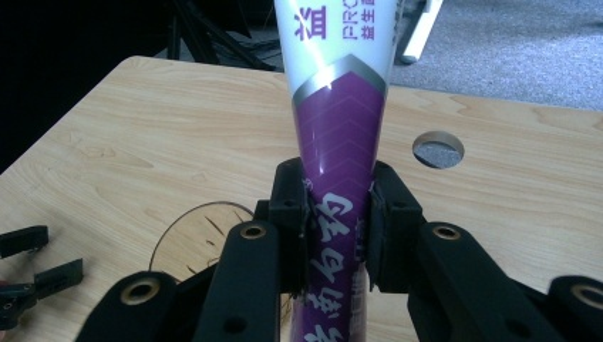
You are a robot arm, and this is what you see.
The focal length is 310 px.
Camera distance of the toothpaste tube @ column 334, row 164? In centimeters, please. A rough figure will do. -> Maybe 8 centimeters.
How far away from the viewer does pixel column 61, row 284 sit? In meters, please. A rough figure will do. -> 0.29 meters, roughly.
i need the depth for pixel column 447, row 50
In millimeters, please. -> That's 1277 millimeters.
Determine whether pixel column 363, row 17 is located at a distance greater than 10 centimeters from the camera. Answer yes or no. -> No.
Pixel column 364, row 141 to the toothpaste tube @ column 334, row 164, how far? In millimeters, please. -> About 10 millimeters.
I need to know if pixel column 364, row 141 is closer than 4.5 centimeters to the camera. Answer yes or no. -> No.
